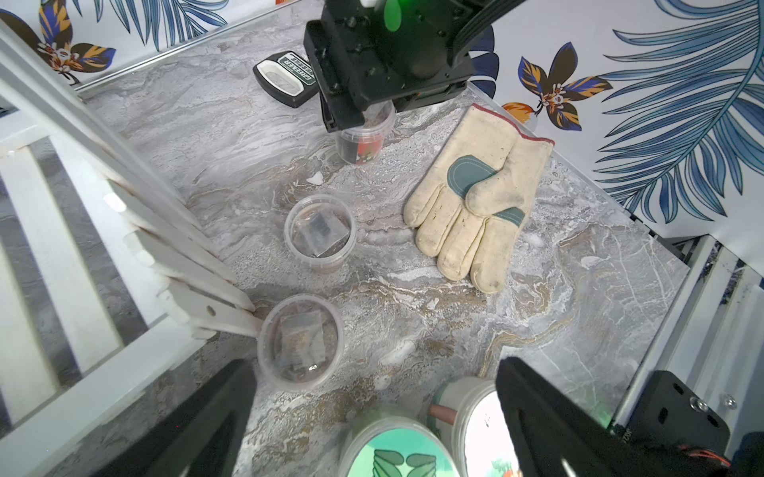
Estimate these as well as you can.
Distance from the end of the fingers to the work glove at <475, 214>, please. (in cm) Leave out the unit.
27.3
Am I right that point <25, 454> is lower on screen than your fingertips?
yes
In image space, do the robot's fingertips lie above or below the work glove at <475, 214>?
below
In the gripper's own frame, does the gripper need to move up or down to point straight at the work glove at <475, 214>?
down
